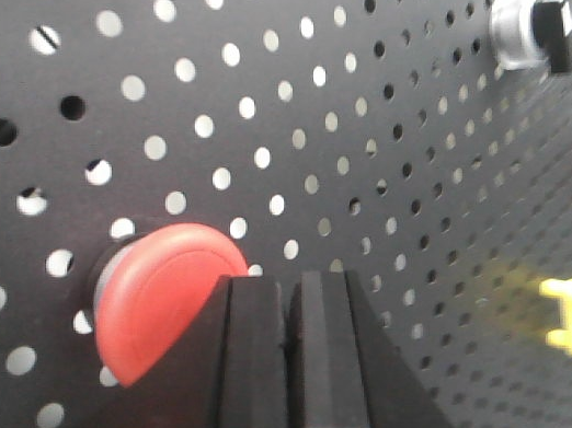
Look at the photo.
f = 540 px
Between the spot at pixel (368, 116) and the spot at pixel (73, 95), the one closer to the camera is the spot at pixel (73, 95).
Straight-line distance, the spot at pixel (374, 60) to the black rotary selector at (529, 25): 8.8 centimetres.
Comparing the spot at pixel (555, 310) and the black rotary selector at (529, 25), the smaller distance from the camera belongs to the black rotary selector at (529, 25).
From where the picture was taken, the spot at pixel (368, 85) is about 18.8 centimetres away.
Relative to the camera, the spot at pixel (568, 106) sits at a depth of 28.8 centimetres.
